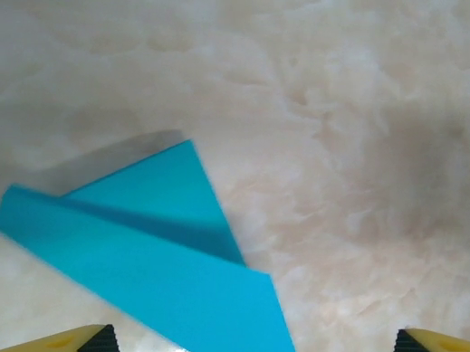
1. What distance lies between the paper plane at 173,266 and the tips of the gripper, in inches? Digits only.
2.6
